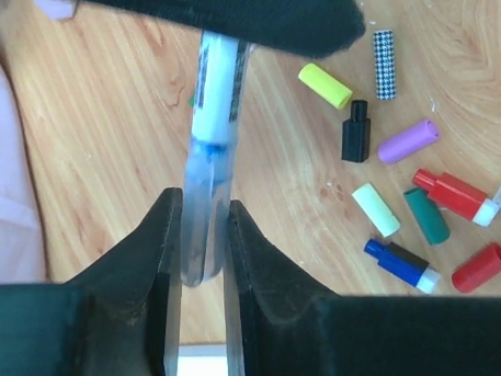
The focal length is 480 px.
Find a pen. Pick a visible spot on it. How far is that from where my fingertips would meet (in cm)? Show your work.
Where the fingertips would meet: pixel (204, 207), depth ≈ 14.9 cm
Pen: pixel (223, 55), depth ≈ 10.4 cm
Ahead = object depth - fingertip depth = 10.4 - 14.9 = -4.5 cm
Right of the fingertips ≈ 0.4 cm
Down from the fingertips ≈ -3.9 cm
Distance = √(ahead² + right² + down²) = √((-4.5)² + 0.4² + (-3.9)²) = 6.0 cm
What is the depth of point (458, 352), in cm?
3.2
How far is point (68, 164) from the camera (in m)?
0.48
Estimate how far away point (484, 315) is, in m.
0.03
